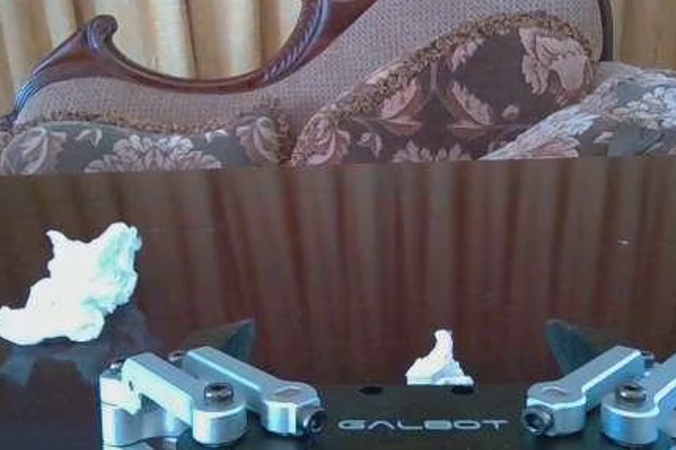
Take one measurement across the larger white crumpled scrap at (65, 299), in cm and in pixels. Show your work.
Actual size ≈ 6.7 cm
Endpoints: (36, 343), (118, 222)
Size in the image = sqrt((118 - 36)^2 + (343 - 222)^2) = 146 px
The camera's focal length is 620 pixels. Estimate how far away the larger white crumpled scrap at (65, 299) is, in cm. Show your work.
Depth = focal length * actual size / size in the image = 620 * 6.7 / 146 = 28.5 cm
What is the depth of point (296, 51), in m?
1.673
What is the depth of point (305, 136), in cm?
146.2
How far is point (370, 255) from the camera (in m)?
0.363
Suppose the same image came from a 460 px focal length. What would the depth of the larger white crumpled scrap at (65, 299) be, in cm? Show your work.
Depth = focal length * actual size / size in the image = 460 * 6.7 / 146 = 21.1 cm
